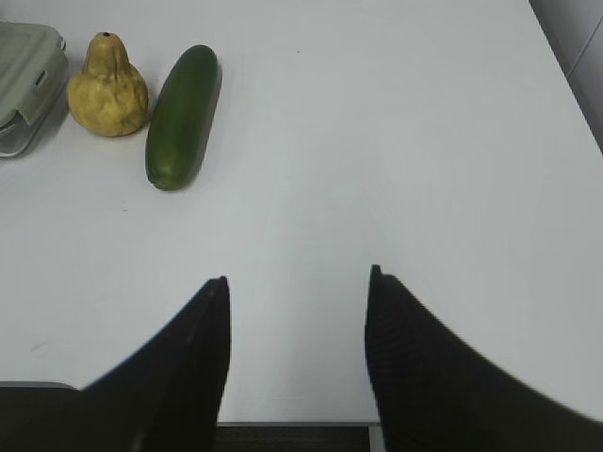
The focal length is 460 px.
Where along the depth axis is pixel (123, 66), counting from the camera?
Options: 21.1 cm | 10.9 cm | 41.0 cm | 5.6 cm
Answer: 41.0 cm
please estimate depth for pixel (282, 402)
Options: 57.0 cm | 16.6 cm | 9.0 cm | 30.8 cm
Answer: 30.8 cm
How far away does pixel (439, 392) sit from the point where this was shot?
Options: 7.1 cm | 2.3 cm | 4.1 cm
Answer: 7.1 cm
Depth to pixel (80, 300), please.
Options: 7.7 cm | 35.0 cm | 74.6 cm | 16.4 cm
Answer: 35.0 cm
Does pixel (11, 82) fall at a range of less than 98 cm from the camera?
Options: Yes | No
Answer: Yes
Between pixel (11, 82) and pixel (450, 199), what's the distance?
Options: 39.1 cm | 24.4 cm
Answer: 39.1 cm
